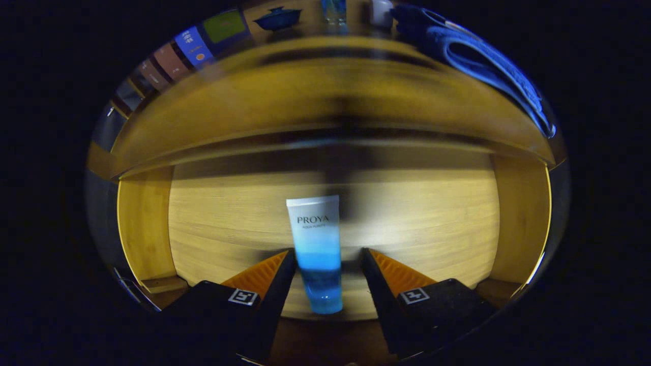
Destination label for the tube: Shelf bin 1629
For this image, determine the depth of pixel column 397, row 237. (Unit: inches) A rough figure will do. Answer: 5 inches.
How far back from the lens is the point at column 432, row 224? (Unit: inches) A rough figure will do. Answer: 5 inches.
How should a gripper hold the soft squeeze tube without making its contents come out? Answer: Grip it gently around the body, using only enough force to keep it from slipping.
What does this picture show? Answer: A wide-angle view of a gripper with black and orange jaws facing a PROYA tube in a wooden compartment, with various items on the surface above.
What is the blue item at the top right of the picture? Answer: A folded blue cloth
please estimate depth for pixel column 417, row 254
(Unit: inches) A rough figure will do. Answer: 5 inches.
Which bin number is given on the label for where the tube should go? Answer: The tube should go in shelf bin 1629.
